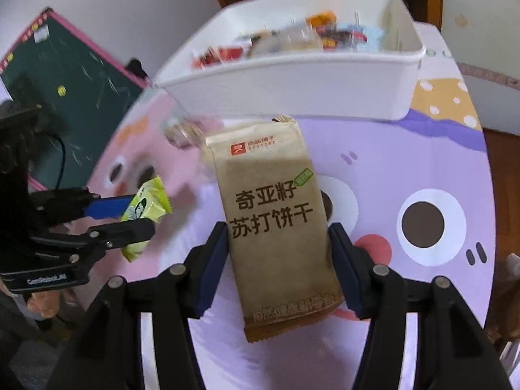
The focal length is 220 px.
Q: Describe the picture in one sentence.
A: A brown packet with Chinese writing lies on a colourful cartoon-patterned table in front of a white bin of assorted items, with black gripper jaws at the bottom and another black gripper holding a small green packet at the left.
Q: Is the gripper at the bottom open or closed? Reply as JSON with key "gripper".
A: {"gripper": "open"}
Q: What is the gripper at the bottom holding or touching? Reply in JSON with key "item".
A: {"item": "brown packet with Chinese writing"}
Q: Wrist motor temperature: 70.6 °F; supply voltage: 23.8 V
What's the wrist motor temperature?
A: 70.6 °F
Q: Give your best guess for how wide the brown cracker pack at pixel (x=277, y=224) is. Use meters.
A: 0.051
